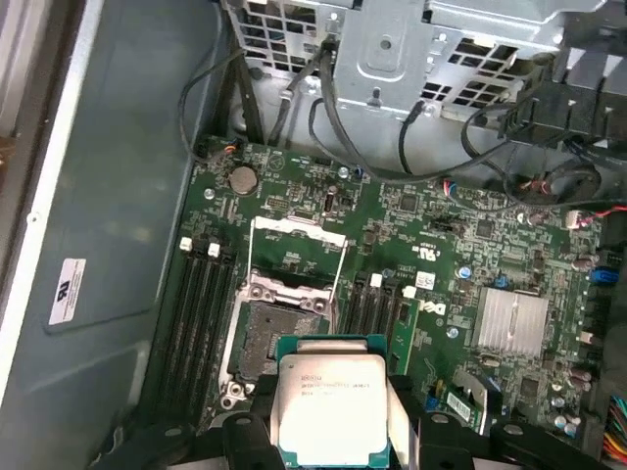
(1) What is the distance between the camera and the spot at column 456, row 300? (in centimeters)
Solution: around 28.3 centimeters
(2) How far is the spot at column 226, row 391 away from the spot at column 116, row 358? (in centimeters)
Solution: around 7.9 centimeters
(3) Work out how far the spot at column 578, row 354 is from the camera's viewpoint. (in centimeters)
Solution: around 27.8 centimeters
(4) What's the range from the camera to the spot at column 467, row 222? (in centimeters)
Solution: around 28.6 centimeters
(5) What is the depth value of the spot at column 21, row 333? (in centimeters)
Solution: around 14.2 centimeters
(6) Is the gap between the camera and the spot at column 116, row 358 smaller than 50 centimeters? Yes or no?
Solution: yes
